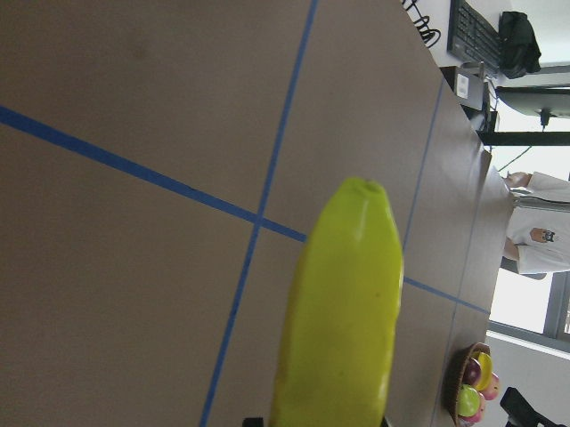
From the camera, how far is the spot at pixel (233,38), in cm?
39.2cm
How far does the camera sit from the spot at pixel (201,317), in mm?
408mm
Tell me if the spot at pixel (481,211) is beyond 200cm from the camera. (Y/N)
N
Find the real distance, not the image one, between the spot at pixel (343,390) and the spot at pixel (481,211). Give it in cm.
112.2cm
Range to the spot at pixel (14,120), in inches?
10.4in
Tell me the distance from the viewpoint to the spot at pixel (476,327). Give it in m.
1.233m
